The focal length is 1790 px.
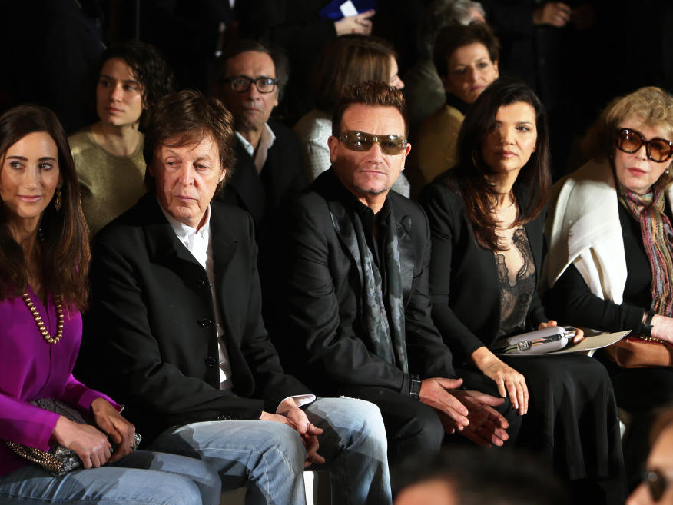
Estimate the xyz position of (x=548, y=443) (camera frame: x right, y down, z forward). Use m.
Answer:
(0.73, 0.65, 6.15)

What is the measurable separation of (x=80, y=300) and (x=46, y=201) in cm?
27

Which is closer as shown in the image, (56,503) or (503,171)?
(56,503)

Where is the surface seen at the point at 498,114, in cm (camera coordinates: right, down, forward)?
(61, -52, 672)

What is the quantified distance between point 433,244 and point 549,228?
1.02m

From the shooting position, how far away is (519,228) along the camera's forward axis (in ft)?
22.5

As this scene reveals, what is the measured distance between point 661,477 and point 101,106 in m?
4.57

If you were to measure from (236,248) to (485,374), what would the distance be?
3.98 ft

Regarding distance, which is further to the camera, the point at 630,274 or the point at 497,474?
the point at 630,274

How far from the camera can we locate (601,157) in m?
7.50

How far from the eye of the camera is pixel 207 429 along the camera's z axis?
487 centimetres

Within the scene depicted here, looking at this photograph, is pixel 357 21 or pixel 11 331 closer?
pixel 11 331

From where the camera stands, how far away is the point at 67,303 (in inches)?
182

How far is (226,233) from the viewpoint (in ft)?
17.7

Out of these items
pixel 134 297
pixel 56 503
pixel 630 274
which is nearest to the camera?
pixel 56 503

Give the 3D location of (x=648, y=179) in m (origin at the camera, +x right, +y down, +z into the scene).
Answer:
(1.27, -0.30, 7.31)

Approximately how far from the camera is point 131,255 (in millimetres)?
4967

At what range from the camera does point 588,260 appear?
712 centimetres

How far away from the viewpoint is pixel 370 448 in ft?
16.7

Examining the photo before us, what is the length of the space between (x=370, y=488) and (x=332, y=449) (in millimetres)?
171

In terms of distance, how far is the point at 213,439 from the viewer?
480cm

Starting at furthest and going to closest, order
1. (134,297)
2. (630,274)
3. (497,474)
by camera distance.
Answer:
1. (630,274)
2. (134,297)
3. (497,474)

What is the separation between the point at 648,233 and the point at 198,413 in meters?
2.97
